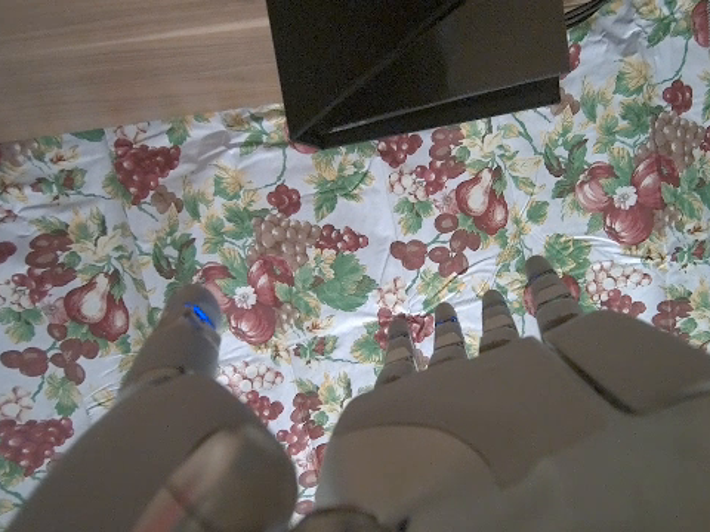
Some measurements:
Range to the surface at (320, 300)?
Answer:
Its depth is about 0.49 meters.
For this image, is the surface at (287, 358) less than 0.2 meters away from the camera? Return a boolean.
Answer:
false
